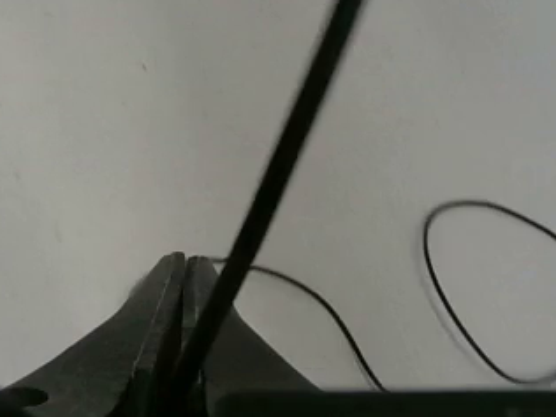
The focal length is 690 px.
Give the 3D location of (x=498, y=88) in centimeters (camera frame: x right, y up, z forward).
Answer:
(12.9, 7.1, 41.8)

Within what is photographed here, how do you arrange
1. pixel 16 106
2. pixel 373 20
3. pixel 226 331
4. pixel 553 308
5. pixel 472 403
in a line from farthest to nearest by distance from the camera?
pixel 373 20
pixel 553 308
pixel 16 106
pixel 226 331
pixel 472 403

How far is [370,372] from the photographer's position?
353 mm

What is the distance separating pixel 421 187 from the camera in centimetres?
39.0

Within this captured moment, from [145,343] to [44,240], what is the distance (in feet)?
0.879

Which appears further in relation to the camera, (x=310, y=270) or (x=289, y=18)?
(x=289, y=18)

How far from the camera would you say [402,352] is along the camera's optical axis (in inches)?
14.29

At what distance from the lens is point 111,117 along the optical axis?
366mm

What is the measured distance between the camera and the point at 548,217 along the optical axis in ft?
1.315

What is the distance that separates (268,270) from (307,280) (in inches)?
0.84

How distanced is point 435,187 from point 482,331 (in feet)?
0.267

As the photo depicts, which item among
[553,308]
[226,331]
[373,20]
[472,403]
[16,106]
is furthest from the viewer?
[373,20]

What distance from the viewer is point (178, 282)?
0.125m

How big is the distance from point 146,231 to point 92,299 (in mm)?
45

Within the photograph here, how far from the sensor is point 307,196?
14.80 inches

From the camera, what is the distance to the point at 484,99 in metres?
0.414

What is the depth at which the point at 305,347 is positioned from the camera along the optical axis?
0.354m

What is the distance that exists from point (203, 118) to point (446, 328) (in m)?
0.171

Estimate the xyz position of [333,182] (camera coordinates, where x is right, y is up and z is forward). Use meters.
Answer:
(0.029, 0.014, 0.381)

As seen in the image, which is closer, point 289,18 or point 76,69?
point 76,69

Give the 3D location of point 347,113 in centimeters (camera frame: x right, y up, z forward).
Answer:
(3.8, 5.4, 39.4)

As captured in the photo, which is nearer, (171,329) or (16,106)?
(171,329)

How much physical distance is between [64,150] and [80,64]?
0.051 m
